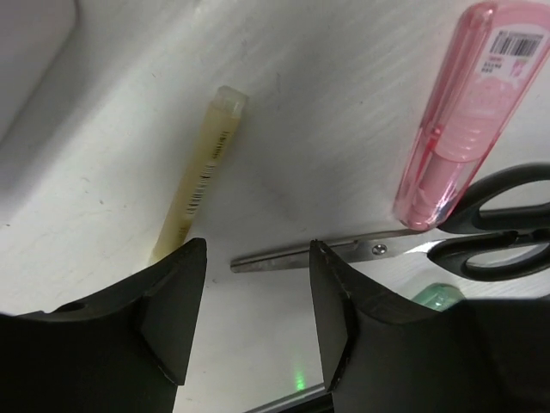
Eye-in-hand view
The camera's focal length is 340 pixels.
Depth of the pink highlighter @ (468, 112) from the viewer in inches?

approx. 4.4 in

Is the thin yellow stick @ (202, 176) farther from the camera than the pale green marker @ (438, 297)?

no

What's the depth to pixel (315, 390) in inches?

approx. 10.1 in

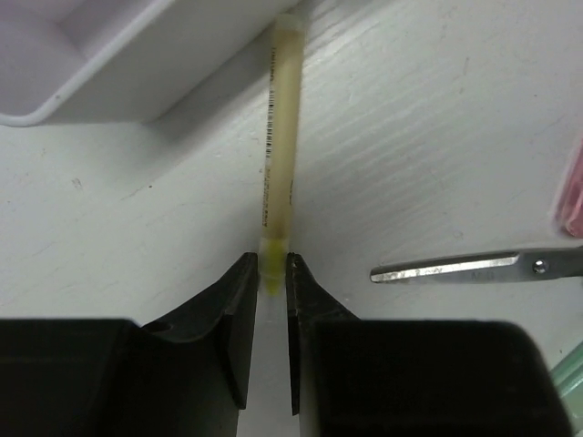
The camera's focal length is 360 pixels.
Depth of the white tray @ (109, 74) from the viewer in inches?

approx. 3.0 in

Is pixel (577, 305) farther from the camera than the thin yellow stick @ (281, 137)?

yes

What's the depth to pixel (268, 118) in inches?

approx. 5.5 in

